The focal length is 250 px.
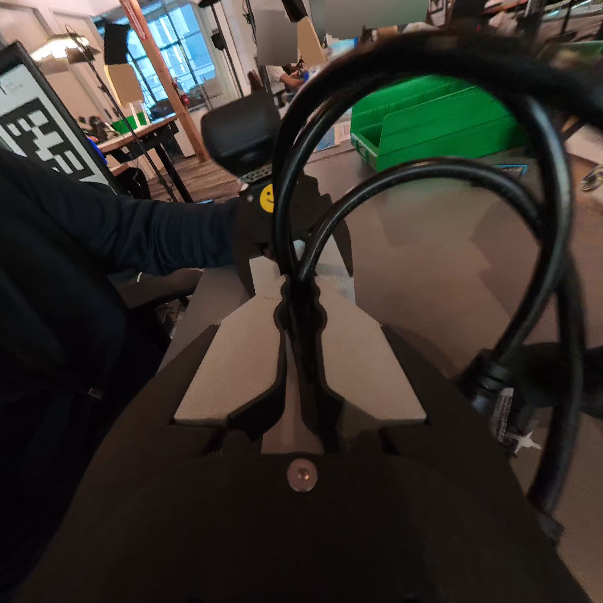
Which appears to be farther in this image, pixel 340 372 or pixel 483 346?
pixel 483 346

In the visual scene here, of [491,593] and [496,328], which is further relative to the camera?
[496,328]

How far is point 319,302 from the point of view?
109mm

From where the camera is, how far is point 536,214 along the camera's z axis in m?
0.094

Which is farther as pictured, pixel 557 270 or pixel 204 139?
pixel 204 139

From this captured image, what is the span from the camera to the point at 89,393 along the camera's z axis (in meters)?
0.288

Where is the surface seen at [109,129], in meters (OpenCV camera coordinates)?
(-1.609, -1.443, 2.119)

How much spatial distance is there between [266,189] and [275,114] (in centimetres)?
8.2

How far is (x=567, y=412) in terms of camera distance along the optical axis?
0.352 feet

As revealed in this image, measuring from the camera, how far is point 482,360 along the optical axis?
13.8 cm

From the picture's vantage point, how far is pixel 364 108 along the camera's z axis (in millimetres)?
511

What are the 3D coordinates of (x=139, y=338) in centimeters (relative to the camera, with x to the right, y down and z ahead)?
(-24.9, 5.6, 39.0)

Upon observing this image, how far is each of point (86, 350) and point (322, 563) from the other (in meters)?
0.375

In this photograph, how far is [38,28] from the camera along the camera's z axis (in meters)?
3.443

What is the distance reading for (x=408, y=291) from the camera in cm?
25.5

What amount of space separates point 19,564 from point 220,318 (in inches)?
11.31

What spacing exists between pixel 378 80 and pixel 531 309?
105mm

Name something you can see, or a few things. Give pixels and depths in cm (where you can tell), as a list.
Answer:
- black chair (241, 130): 13.3 cm
- cord (489, 378)
- green bin (434, 130): 37.4 cm
